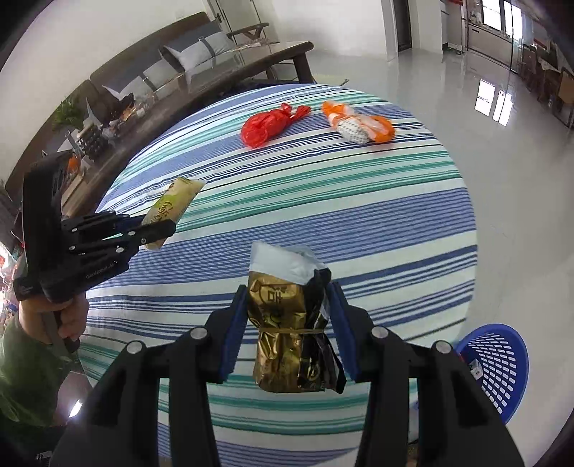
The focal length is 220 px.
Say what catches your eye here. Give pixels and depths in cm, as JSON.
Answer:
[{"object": "orange-and-white wrapper", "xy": [359, 126], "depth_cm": 23.7}, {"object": "round table", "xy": [413, 223], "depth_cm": 18.3}, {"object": "crumpled red bag", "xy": [269, 124], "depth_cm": 28.2}]

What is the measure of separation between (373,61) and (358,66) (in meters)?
0.309

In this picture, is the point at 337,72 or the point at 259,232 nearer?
the point at 259,232

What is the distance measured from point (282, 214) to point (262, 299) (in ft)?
0.420

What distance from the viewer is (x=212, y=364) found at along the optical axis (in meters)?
0.063

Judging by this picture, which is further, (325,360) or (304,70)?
(304,70)

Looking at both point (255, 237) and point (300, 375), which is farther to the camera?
point (255, 237)

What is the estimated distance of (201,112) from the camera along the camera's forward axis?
0.465 meters

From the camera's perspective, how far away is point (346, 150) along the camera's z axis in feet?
0.837

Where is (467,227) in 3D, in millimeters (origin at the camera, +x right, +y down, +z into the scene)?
(178, -10, 163)

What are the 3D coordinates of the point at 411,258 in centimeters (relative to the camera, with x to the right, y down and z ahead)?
(10.7, 1.7, 16.7)

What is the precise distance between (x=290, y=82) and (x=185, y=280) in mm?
954

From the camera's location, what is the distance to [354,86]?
1.327m

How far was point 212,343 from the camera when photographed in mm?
72

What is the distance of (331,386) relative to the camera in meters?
0.096

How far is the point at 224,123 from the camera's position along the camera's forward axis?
0.380 m

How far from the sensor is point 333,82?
2.977 ft

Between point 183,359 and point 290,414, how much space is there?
0.117 meters
